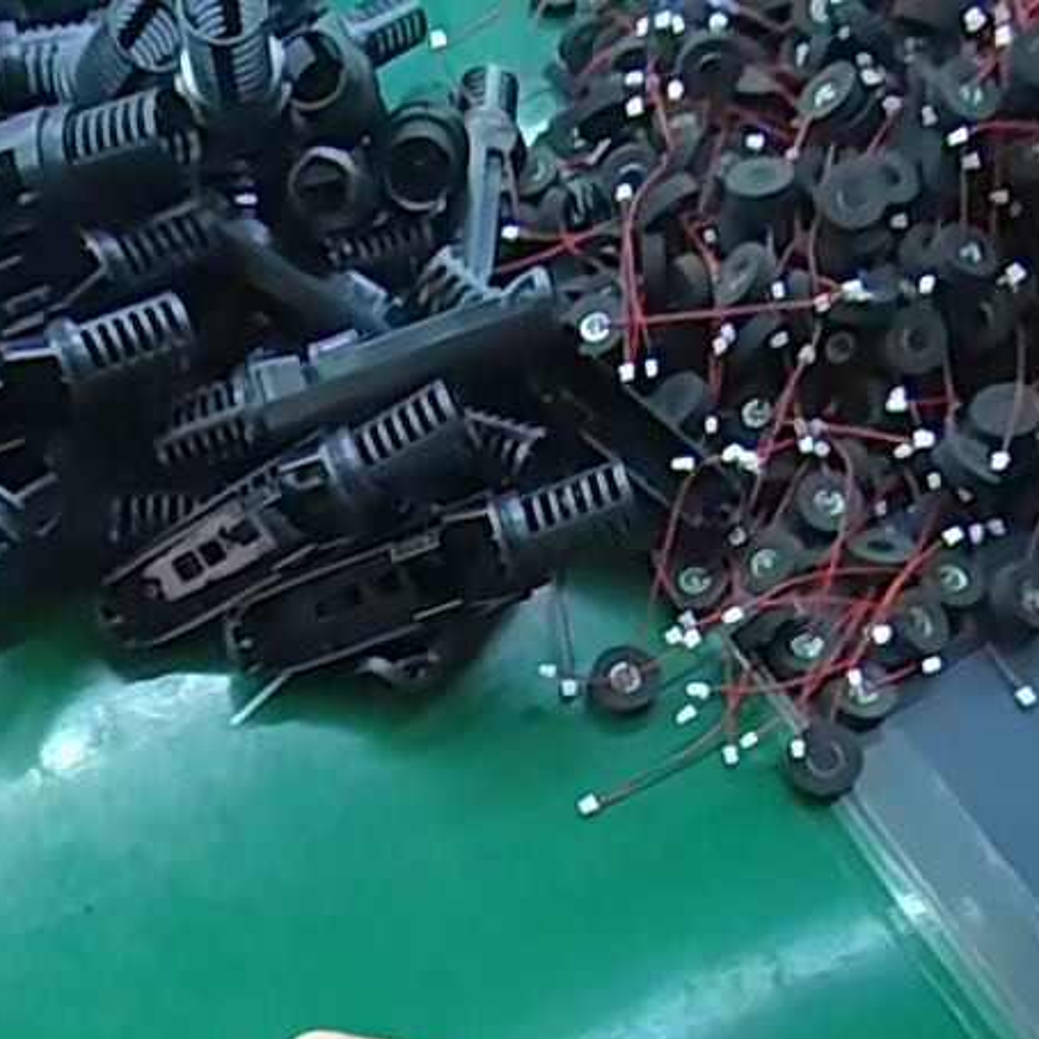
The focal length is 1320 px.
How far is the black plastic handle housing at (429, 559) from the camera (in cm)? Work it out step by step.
Opposite edges: (232, 657), (637, 492)
Physical size ≈ 12.5 cm
Size in the image = √((637 - 232)² + (657 - 492)²) = 437 px
Distance = focal length × physical size / size in the image = 1320 × 12.5 / 437 = 37.8 cm
